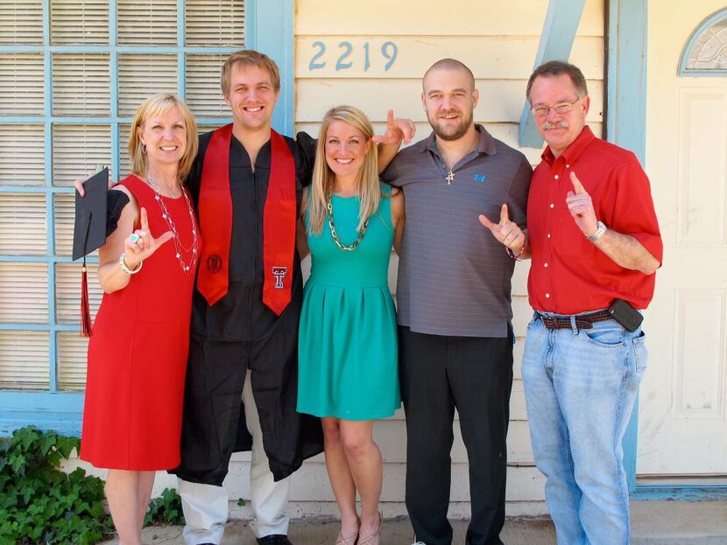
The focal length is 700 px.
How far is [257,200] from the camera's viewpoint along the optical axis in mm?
2633

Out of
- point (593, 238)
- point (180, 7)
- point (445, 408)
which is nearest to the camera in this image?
point (593, 238)

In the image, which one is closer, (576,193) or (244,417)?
(576,193)

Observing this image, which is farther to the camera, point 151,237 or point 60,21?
point 60,21

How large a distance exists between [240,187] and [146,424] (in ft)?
3.04

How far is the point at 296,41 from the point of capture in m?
3.13

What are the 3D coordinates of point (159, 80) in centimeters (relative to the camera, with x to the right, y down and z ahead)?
(-96, -90, 328)

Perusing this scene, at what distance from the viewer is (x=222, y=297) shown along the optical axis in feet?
8.60

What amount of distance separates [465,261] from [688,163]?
4.64ft

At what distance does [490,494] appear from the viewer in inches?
104

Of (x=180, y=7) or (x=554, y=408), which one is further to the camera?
(x=180, y=7)

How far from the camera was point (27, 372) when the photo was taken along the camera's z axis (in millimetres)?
3377

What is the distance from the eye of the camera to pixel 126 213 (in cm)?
240

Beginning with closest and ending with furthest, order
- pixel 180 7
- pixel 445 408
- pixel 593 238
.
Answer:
pixel 593 238, pixel 445 408, pixel 180 7

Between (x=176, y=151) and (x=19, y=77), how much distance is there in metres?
1.32

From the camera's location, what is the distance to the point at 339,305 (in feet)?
8.70

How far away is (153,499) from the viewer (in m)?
3.30

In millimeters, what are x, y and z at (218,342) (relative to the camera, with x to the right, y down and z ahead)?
(-552, 267, 2658)

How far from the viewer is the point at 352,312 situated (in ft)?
8.72

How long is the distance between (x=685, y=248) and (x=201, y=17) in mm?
2505

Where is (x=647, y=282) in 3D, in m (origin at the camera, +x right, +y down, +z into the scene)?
(0.92, 0.03, 2.27)

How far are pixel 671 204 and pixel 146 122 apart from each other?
235 cm

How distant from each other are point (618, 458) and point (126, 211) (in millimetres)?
1845
